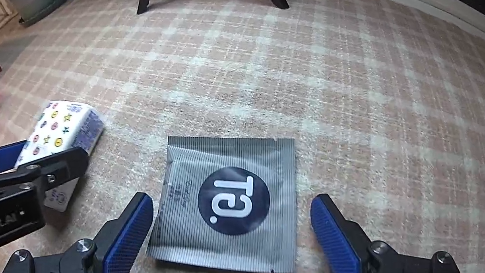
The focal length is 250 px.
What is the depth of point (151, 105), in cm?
17.4
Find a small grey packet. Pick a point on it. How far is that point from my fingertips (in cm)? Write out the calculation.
Where the fingertips would meet: at (232, 198), depth ≈ 12.9 cm
Small grey packet: at (228, 192), depth ≈ 12.6 cm
Forward = object depth - fingertip depth = 12.6 - 12.9 = -0.3 cm
Right of the fingertips ≈ -0.2 cm
Down from the fingertips ≈ -0.4 cm
Straight-line distance = √(forward² + right² + down²) = √((-0.3)² + (-0.2)² + (-0.4)²) = 0.5 cm
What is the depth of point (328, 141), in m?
0.144
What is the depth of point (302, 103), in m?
0.161
